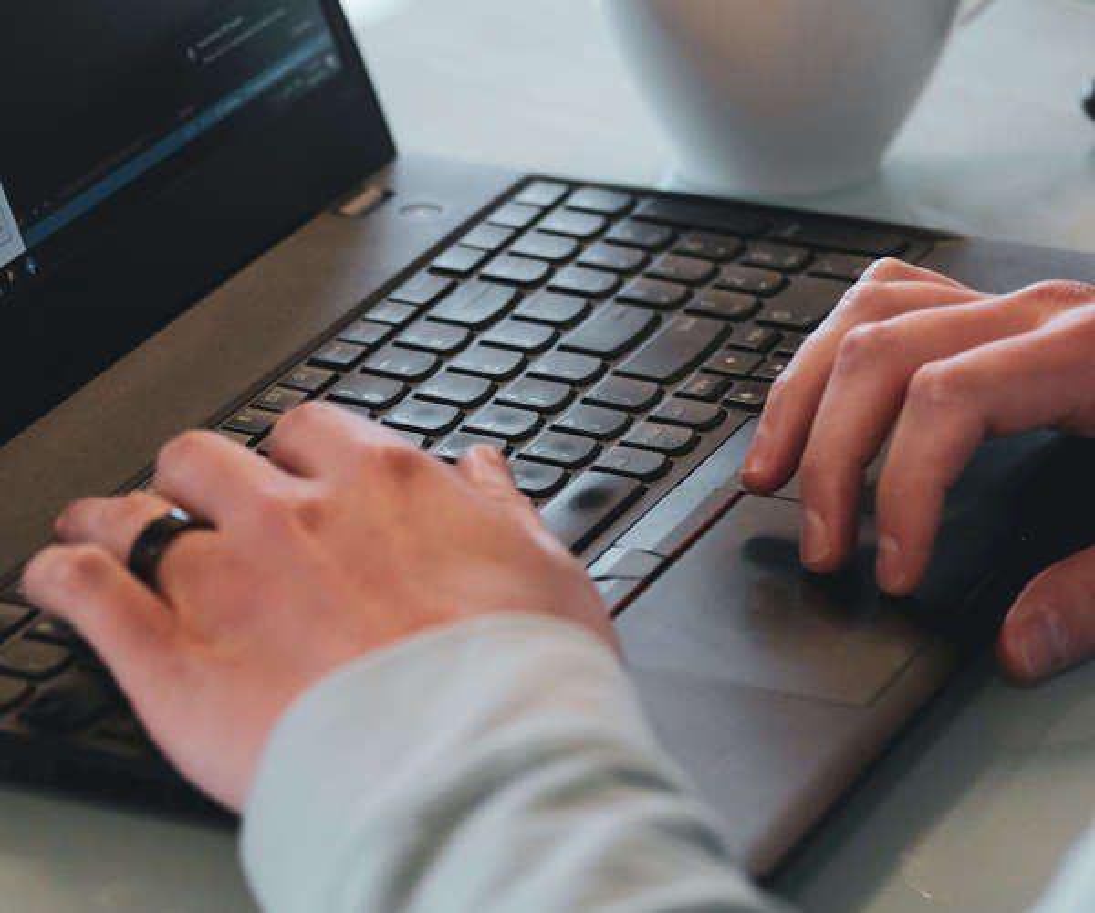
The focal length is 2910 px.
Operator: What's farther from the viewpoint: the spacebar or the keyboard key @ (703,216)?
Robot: The keyboard key
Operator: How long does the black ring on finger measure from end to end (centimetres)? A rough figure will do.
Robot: 2 cm
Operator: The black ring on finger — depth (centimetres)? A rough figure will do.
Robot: 62 cm
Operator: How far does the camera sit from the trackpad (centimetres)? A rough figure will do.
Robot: 63 cm
